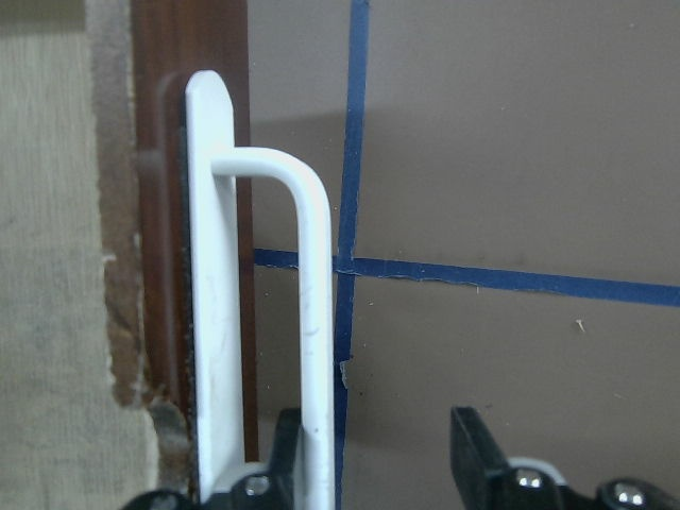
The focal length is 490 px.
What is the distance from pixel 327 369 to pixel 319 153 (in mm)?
170

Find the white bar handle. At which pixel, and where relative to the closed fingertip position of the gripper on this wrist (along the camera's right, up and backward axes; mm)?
(317,352), offset (-19, 33, 30)

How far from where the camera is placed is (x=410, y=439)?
27.6 centimetres

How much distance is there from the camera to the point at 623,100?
0.778 ft

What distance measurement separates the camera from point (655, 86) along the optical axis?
0.233m

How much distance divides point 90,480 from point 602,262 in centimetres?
24.7

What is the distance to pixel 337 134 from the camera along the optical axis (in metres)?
0.276

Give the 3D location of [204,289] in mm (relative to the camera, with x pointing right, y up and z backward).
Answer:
(-36, -9, -130)

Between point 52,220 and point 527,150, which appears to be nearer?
point 52,220

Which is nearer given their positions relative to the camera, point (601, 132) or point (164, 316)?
point (164, 316)

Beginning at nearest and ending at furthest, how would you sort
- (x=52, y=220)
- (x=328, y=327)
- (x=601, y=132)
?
(x=328, y=327)
(x=52, y=220)
(x=601, y=132)

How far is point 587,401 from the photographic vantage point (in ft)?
0.821

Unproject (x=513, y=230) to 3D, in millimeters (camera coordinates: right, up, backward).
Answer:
(89, 14, -254)

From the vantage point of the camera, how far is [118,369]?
110 mm

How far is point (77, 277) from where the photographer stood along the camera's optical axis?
182 millimetres

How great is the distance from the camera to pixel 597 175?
242mm

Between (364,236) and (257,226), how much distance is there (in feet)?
0.214

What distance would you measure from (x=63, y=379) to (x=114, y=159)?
120 millimetres
